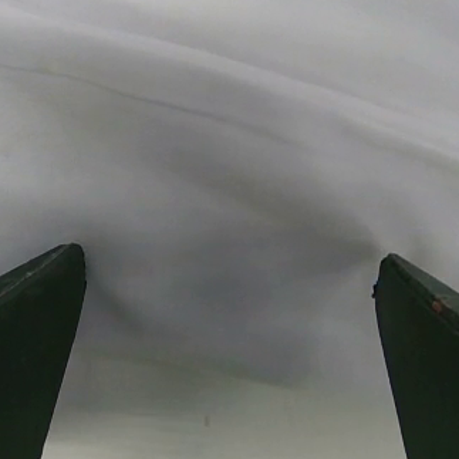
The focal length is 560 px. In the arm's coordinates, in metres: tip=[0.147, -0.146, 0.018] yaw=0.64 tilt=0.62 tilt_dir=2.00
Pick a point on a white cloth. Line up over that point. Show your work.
White cloth: at (249, 71)
Spot straight below the gripper: (223, 247)
Error right in the picture ≈ 0.007 m
Error up in the picture ≈ 0.047 m
Picture right, in the arm's axes = (cos(yaw), sin(yaw)) = (cos(0.64), sin(0.64)) = (0.802, 0.597)
Picture up, in the arm's axes = (-sin(yaw), cos(yaw)) = (-0.597, 0.802)
Move = error right × picture right + error up × picture up = 0.007 × (0.802, 0.597) + 0.047 × (-0.597, 0.802) = (-0.022, 0.042) m
Target = tip + move = (0.147, -0.146) + (-0.022, 0.042) = (0.125, -0.104) m
Distance to move = √((-0.022)² + 0.042²) = 0.047 m
Lined up to begin with (within 0.02 m)? 0.047 ≥ 0.02, so no
